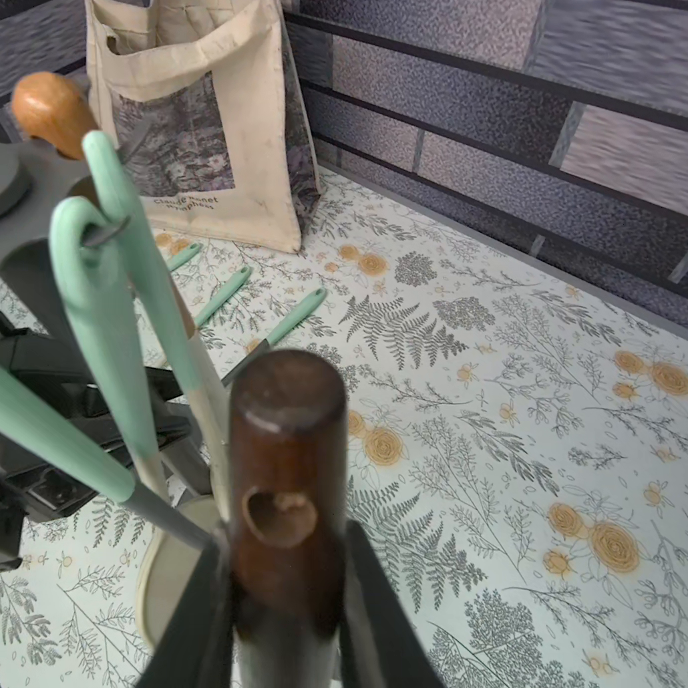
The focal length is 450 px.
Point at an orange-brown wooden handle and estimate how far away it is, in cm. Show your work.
Position in the image: (53, 115)
Opposite edges: (39, 137), (72, 82)
Size in the image = √((72 - 39)² + (137 - 82)²) = 64 px
Real size ≈ 1.8 cm
Distance = focal length × real size / size in the image = 450 × 1.8 / 64 = 12.7 cm
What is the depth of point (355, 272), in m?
0.641
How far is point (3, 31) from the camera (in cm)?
62.1
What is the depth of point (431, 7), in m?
0.564
